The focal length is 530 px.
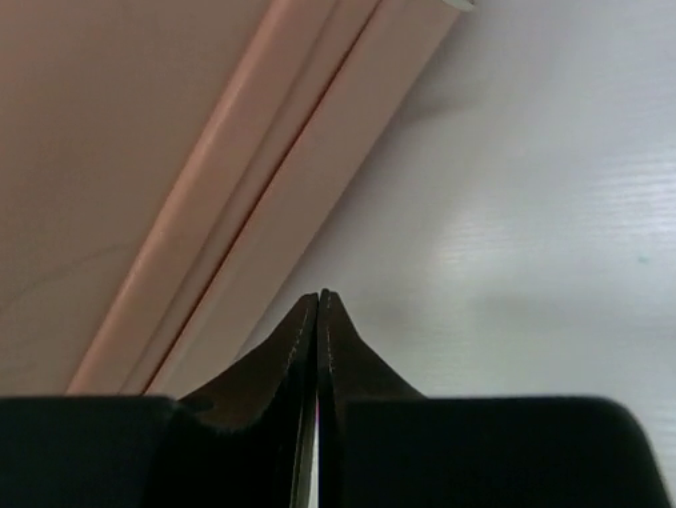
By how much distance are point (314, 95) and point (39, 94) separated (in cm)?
7.5

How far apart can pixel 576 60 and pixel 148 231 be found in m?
0.19

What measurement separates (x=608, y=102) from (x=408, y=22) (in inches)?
4.23

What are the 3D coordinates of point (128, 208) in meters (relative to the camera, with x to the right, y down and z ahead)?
(-0.062, -0.013, 0.154)

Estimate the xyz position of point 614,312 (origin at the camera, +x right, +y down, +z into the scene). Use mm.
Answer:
(112, 24, 213)

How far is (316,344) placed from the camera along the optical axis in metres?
0.11

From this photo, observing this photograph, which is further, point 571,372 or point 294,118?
point 571,372

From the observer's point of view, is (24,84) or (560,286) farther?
(560,286)

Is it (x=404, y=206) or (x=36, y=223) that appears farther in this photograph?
(x=404, y=206)

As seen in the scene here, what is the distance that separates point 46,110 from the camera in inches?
5.15

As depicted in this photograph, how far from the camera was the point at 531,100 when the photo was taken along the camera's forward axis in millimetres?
232

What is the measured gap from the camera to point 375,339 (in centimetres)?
25.7

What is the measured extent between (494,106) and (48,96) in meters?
0.18

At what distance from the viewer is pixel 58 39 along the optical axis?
4.89 inches

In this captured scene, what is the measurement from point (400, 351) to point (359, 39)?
0.484 feet

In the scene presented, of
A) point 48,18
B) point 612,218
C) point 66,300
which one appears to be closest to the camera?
point 48,18

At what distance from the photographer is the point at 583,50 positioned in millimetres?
224

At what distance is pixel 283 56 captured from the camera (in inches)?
5.71

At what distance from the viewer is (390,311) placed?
25.5 cm

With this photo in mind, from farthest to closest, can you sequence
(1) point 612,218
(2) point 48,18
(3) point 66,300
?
(1) point 612,218
(3) point 66,300
(2) point 48,18

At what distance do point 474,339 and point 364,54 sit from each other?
0.447 ft

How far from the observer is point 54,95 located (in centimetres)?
13.0

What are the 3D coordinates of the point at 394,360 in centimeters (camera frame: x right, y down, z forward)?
(2.6, 5.1, 25.2)
